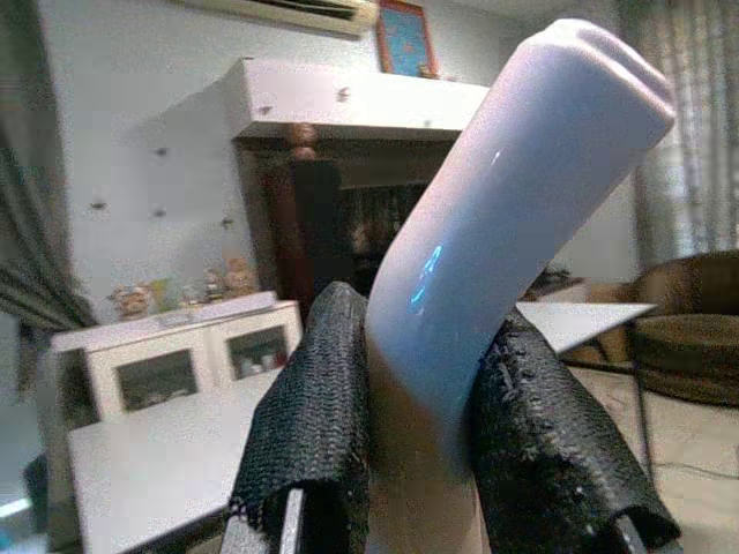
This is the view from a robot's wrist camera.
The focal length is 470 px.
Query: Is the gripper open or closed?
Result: Closed around an object
Query: Distance from camera to the spot located at (485, 255): does it exceed 0.04 metres? True or false?
Result: True.
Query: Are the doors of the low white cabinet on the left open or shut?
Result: The doors of the low white cabinet are shut.
Query: Say the depth of point (543, 37).
Result: 0.066 metres.
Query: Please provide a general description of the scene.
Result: The photo shows a domestic room with pale walls, a white overhead cabinet, an air conditioner, and curtains on either side. A low white cabinet with figurines on top stands on the left, and a brown upholstered seat is visible on the right. In the foreground, two dark, textured gripper fingers are on either side of a glossy, pale, bent object.
